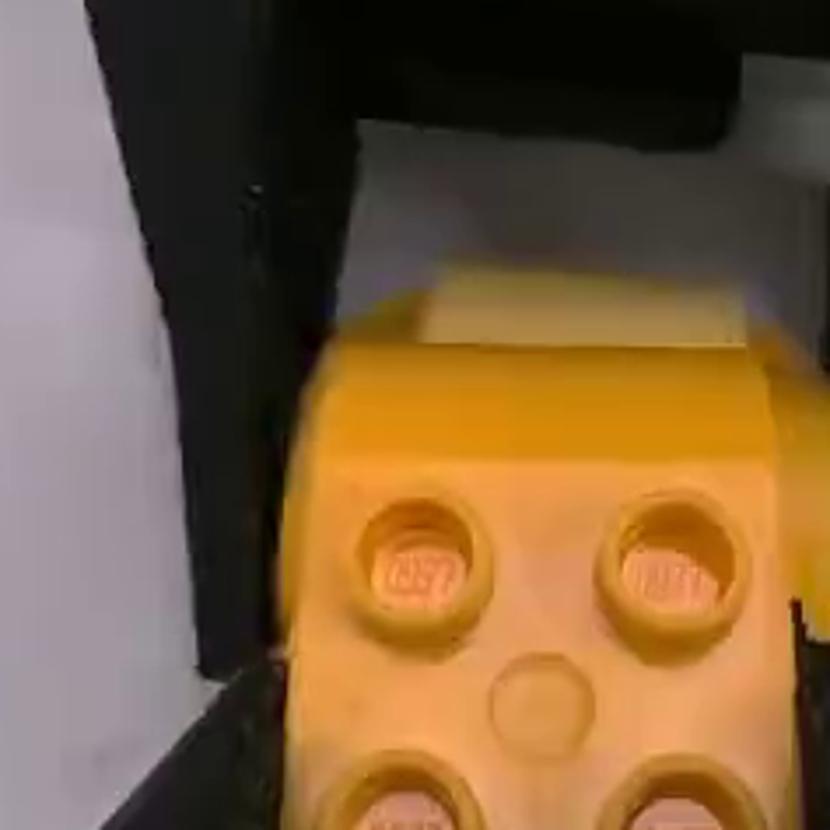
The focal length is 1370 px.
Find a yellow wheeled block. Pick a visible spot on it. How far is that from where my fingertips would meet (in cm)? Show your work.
Where the fingertips would meet: pixel (544, 727), depth ~ 9.5 cm
Yellow wheeled block: pixel (565, 506), depth ~ 9.0 cm
Ahead = object depth - fingertip depth = 9.0 - 9.5 = -0.5 cm
Right of the fingertips ~ 0.1 cm
Down from the fingertips ~ -1.6 cm
Total distance = sqrt(ahead**2 + right**2 + down**2) = sqrt((-0.5)**2 + 0.1**2 + (-1.6)**2) = 1.7 cm
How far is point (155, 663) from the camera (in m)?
0.156
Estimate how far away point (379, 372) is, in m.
0.099
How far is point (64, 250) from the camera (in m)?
0.190
